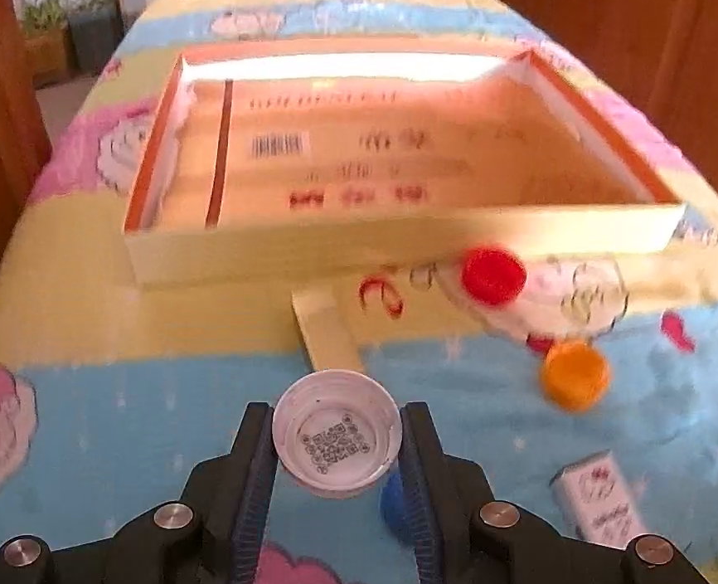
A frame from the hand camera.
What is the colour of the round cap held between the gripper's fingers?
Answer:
The cap held between the gripper's fingers is white.
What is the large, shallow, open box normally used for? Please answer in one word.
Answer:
Storage
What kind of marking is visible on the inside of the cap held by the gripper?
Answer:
A dark, printed, code-like marking is visible on the inside of the cap.
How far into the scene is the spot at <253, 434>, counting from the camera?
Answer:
4.0 in.
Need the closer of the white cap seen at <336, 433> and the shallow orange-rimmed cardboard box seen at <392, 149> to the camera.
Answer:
The white cap.
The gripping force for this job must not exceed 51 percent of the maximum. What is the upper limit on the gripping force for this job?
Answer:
The gripping force is limited to 51 percent of the maximum.
